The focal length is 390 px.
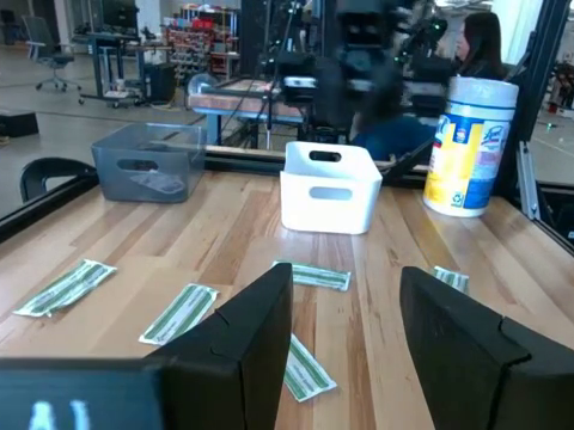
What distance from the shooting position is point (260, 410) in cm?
6.8

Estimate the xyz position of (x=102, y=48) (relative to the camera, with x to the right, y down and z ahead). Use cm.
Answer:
(-212.9, -193.2, 466.5)

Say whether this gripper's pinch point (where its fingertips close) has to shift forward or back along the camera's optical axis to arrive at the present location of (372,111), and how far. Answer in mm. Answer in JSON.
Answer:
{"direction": "forward", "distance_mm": 276}

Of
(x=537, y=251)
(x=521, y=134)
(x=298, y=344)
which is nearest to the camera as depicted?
(x=298, y=344)

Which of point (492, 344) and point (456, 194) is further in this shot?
point (456, 194)

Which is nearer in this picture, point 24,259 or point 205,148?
point 24,259

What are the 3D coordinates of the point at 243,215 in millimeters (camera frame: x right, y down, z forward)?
(-64, 1, 587)

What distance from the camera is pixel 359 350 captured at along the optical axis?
33.1cm

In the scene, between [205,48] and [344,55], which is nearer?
[344,55]

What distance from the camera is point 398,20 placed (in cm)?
39.1

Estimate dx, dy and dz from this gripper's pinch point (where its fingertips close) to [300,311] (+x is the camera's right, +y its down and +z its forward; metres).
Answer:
(-0.005, 0.074, 0.271)

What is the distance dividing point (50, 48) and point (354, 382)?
5892mm

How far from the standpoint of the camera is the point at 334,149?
0.673m

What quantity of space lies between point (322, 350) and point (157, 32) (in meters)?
4.995

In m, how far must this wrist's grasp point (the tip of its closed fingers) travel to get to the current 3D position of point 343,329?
0.264

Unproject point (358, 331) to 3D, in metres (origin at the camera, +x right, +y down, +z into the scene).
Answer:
(0.066, 0.108, 0.353)

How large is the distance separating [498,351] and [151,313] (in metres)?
0.353

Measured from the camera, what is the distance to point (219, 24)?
4378 mm

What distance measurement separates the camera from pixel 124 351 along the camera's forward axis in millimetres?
322

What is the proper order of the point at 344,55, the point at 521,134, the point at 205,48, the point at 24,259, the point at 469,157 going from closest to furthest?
the point at 344,55 < the point at 24,259 < the point at 469,157 < the point at 521,134 < the point at 205,48

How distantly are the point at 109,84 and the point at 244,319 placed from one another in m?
5.359

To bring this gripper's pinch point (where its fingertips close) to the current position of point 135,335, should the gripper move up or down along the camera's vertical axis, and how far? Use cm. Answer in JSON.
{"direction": "down", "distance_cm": 8.2}

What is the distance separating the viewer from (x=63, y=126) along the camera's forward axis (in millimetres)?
4279

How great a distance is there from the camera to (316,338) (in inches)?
13.48

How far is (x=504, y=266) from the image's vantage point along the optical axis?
47.7 cm

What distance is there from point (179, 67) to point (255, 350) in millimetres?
5028

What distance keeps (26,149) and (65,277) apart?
375.5cm
